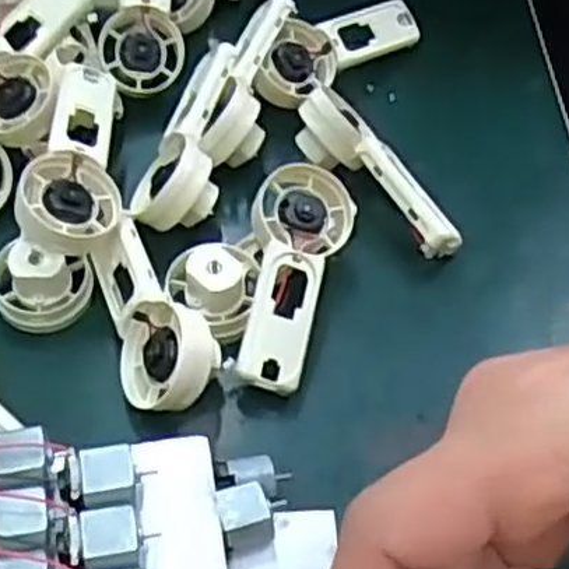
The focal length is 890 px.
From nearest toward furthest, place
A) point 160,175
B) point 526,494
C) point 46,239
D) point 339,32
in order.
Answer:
point 526,494
point 46,239
point 160,175
point 339,32

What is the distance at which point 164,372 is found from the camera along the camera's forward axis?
319 millimetres

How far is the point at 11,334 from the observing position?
35.4cm

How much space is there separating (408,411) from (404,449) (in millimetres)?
16

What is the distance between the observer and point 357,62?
1.396 ft

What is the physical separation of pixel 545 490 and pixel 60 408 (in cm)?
22.1

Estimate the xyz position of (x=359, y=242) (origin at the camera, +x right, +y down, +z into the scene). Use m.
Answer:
(0.032, -0.018, 0.382)

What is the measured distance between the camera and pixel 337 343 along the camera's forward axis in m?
0.357

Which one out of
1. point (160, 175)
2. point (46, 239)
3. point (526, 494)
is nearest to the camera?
point (526, 494)

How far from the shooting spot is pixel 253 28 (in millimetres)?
412

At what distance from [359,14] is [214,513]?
260mm

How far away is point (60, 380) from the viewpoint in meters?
0.351

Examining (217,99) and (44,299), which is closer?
(44,299)

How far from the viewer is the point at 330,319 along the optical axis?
0.362 metres

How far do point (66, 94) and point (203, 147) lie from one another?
6.1 centimetres

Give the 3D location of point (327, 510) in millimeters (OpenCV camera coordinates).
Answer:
(14, 75, 295)

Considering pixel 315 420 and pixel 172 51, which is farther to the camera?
pixel 172 51

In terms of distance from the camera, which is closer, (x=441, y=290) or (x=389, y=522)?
(x=389, y=522)

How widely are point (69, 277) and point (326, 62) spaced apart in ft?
0.530

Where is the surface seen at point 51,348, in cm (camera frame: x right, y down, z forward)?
(-9.5, 2.6, 35.5)

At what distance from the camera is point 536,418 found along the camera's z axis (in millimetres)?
179

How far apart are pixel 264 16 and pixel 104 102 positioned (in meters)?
0.093

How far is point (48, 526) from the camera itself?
0.257 meters
